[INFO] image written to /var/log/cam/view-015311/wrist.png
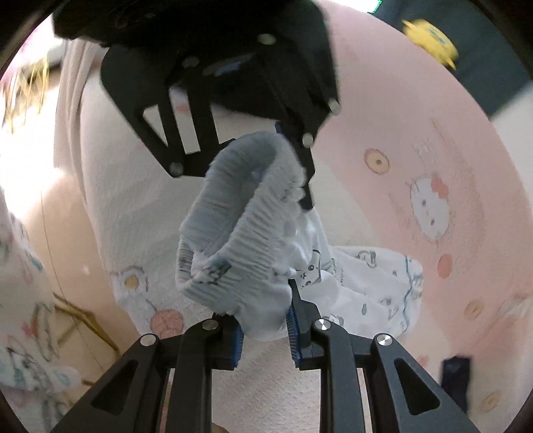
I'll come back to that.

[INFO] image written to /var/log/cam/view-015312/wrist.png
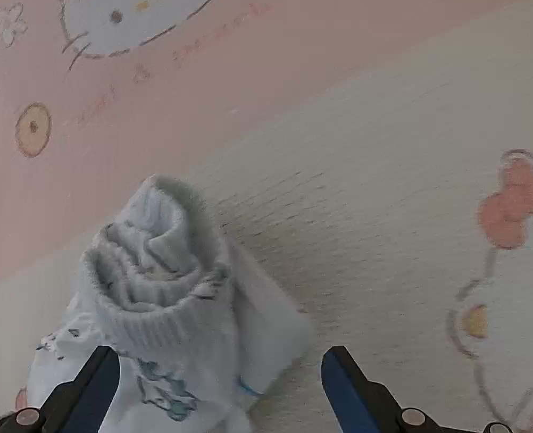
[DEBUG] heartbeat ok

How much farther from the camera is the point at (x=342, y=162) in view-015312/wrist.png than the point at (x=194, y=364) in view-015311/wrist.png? 10.6 cm
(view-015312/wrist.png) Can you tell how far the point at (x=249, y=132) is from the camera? About 18.6 cm
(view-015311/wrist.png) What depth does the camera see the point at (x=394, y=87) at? About 37.6 cm
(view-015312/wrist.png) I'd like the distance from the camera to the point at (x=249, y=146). About 18.3 cm
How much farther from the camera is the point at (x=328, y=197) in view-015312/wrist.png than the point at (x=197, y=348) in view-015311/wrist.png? 9.4 cm
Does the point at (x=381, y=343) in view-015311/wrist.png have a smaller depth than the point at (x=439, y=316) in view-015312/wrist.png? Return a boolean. True
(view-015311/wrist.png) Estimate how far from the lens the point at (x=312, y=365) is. About 6.1 cm
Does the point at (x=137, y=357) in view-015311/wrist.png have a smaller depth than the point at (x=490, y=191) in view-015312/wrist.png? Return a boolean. True
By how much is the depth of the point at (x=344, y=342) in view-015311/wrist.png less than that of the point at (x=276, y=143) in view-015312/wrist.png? 11.4 cm
